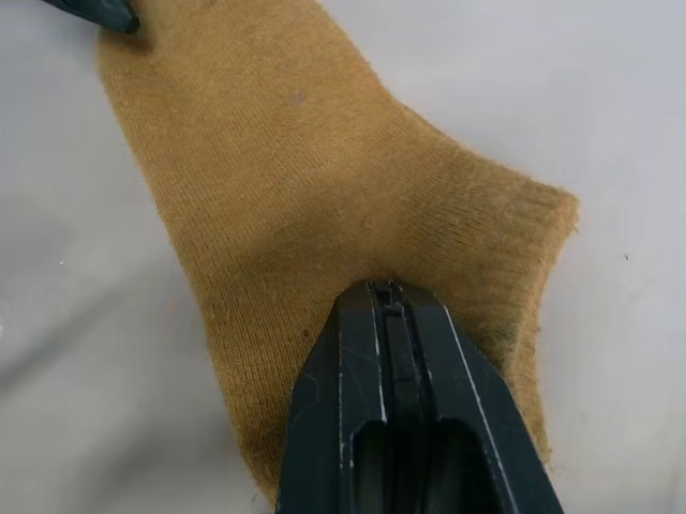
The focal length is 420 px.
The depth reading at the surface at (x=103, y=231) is 0.112 m.
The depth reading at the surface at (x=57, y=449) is 0.090 m.
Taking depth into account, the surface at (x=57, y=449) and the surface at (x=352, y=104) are 0.107 m apart.
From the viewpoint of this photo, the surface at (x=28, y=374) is 0.097 m away.
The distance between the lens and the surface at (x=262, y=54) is 0.121 m.
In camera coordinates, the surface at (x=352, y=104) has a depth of 0.114 m.
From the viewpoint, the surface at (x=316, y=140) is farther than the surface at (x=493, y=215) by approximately 0.020 m.
